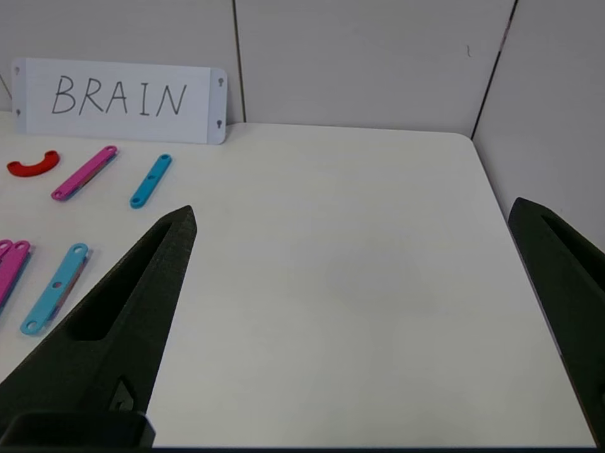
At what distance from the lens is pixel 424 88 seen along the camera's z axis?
2.132 ft

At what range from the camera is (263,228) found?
20.72 inches

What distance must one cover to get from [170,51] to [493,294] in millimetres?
577

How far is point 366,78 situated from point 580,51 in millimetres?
310

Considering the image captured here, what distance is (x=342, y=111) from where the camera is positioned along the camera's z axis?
27.12 inches

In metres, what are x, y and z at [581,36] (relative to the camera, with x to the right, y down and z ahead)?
(0.283, -0.193, 0.402)

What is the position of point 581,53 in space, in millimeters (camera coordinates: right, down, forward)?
(281, -174, 398)

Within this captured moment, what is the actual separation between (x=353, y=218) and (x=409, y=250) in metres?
0.087

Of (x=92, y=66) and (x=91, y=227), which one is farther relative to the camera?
(x=92, y=66)

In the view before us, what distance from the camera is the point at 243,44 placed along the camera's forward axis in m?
0.627

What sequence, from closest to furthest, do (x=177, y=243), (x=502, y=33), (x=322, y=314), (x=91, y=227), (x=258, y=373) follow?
(x=177, y=243) → (x=258, y=373) → (x=322, y=314) → (x=91, y=227) → (x=502, y=33)

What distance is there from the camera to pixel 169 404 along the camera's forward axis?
0.361 m

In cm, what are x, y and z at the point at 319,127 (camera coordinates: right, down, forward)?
(3.0, -16.9, 70.4)

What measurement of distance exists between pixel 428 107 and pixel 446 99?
0.101ft

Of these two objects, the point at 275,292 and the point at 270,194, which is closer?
the point at 275,292

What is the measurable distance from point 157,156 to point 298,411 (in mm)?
451

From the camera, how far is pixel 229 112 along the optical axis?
70.6 centimetres

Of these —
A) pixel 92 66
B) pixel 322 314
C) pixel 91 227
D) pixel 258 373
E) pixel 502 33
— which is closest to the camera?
pixel 258 373

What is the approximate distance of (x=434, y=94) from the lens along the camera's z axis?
25.78 inches

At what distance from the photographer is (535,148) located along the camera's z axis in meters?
0.486

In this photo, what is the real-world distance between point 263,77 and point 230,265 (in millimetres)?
336

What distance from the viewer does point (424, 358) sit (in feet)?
1.282

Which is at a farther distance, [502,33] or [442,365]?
[502,33]
